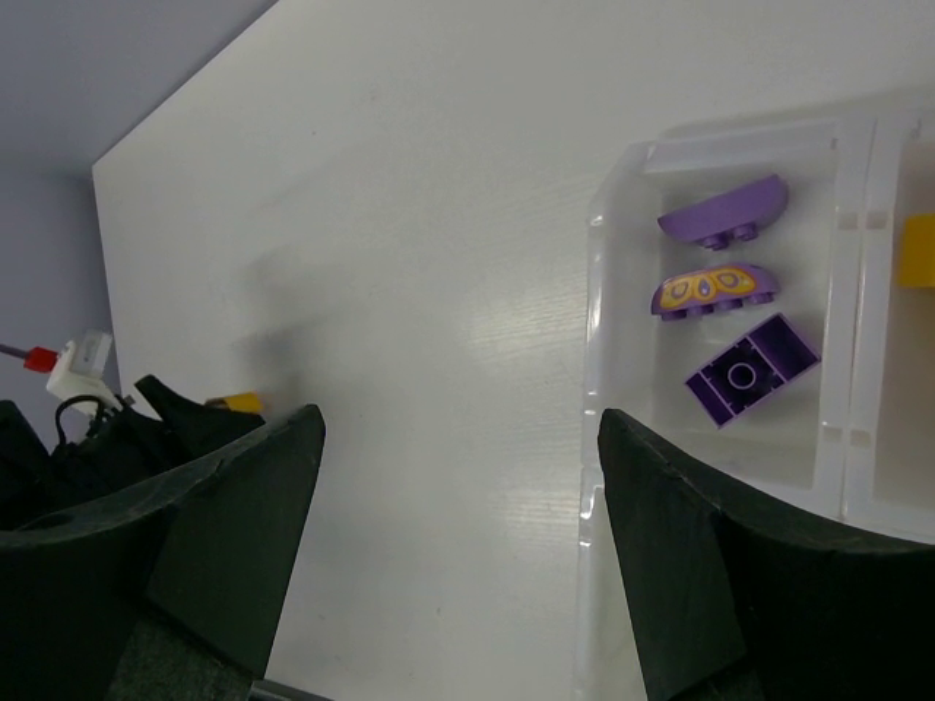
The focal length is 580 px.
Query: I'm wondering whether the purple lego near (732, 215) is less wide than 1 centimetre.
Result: no
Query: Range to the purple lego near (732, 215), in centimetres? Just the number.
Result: 29.5
